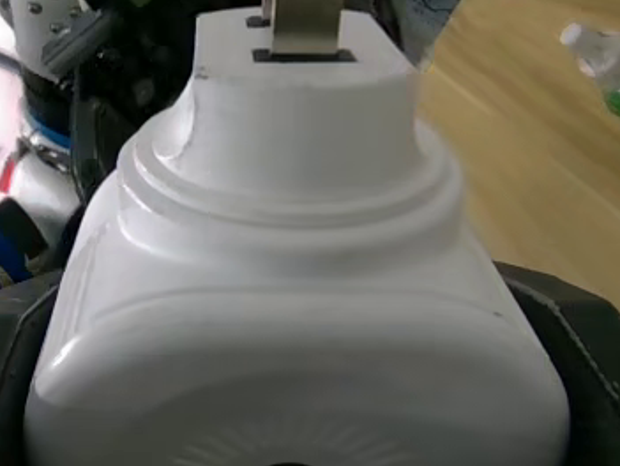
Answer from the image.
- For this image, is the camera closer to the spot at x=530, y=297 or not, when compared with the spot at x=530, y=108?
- Yes.
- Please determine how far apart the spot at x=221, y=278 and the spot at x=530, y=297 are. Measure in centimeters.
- About 4 centimetres.
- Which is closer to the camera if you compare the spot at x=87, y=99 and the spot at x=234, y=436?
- The spot at x=234, y=436.
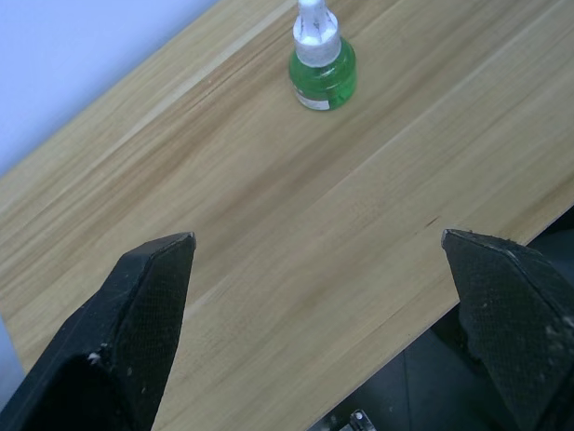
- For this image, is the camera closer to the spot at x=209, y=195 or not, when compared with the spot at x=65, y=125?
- Yes.
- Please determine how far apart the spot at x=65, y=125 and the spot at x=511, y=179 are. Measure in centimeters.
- About 34 centimetres.
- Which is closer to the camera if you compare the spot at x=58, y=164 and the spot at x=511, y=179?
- The spot at x=511, y=179.
